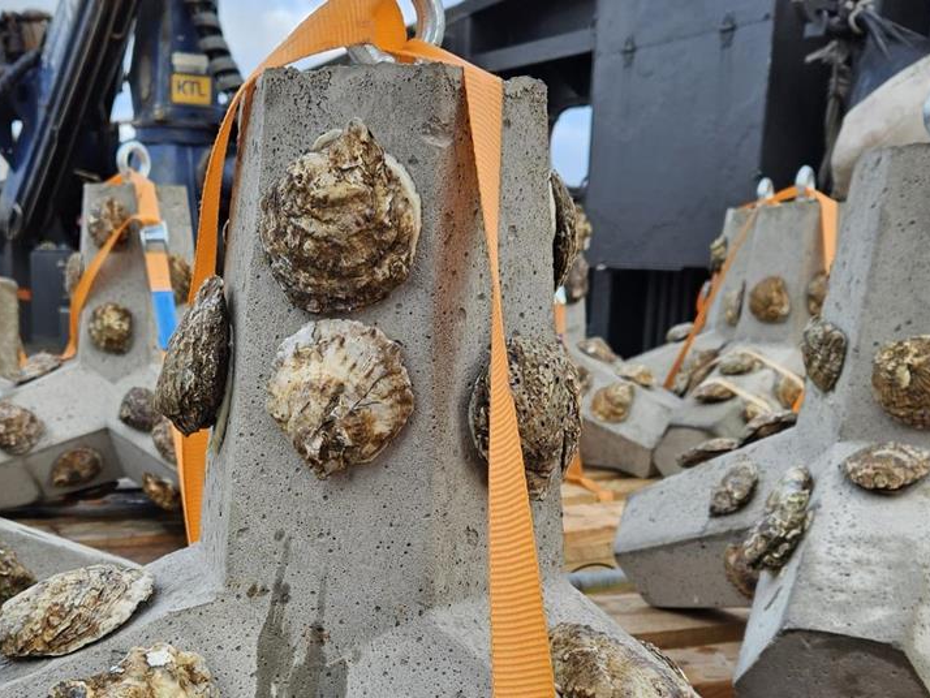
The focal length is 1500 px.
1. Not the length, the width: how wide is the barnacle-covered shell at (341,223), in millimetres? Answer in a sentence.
The true width of the barnacle-covered shell at (341,223) is 82 mm.
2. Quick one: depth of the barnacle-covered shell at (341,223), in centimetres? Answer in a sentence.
The z-distance from the camera to the barnacle-covered shell at (341,223) is 77.1 cm.
